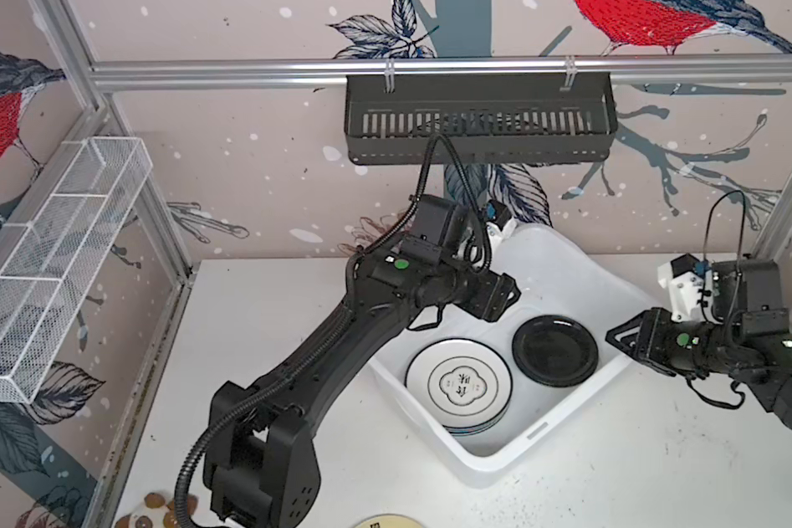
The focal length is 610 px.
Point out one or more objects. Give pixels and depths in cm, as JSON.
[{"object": "white plate black rim", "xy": [463, 382], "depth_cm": 102.7}, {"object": "horizontal aluminium rail", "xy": [487, 68], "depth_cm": 95.7}, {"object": "aluminium frame post", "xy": [105, 118], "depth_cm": 98.1}, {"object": "black hanging wire basket", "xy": [388, 120], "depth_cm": 95.6}, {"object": "white mesh wire shelf", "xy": [34, 299], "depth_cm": 76.8}]
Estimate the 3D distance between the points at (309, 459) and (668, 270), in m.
0.50
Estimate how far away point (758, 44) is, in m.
0.94
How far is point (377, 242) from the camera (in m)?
0.71
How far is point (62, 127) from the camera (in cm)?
92.8
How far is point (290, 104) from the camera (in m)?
1.02
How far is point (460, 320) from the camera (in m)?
1.09
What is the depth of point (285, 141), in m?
1.07
